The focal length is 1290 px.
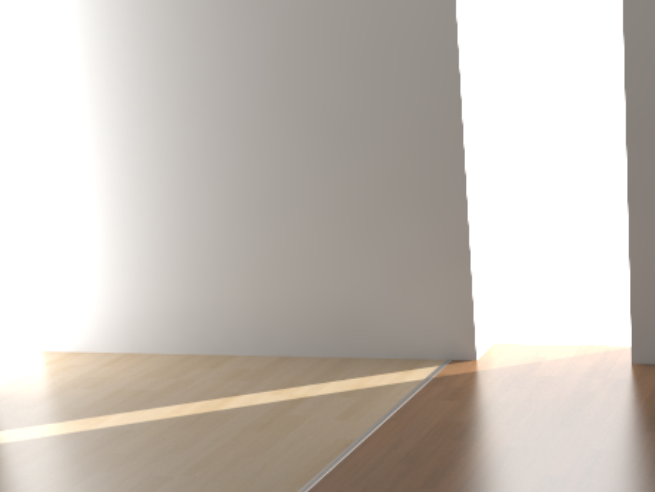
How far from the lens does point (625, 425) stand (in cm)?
466

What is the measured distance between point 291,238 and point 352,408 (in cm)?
110

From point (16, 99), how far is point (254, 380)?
6.16 ft

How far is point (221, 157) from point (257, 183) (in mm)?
212

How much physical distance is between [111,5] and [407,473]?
113 inches

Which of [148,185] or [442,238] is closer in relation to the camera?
[442,238]

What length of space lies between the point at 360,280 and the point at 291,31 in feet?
3.77

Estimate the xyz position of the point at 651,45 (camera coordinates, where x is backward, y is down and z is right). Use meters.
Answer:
(-5.23, -0.81, 1.31)

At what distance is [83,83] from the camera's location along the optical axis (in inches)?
247

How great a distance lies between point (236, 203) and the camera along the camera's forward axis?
6080mm

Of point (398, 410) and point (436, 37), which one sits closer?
point (398, 410)

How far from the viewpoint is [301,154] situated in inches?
233

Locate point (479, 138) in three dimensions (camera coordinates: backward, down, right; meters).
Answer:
(-5.83, -0.48, 0.69)

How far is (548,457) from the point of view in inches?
173

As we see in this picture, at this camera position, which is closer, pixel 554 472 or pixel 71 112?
pixel 554 472

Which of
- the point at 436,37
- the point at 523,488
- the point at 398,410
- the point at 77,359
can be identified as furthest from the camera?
the point at 77,359

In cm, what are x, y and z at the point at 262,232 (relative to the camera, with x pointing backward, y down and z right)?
(-605, -6, -30)

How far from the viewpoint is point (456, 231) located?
5.69 meters

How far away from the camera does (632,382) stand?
205 inches

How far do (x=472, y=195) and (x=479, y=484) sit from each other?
5.99 ft

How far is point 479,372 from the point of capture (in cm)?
556

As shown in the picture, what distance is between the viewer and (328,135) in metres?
5.84

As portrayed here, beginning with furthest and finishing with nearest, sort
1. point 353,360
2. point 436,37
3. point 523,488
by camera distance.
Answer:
1. point 353,360
2. point 436,37
3. point 523,488
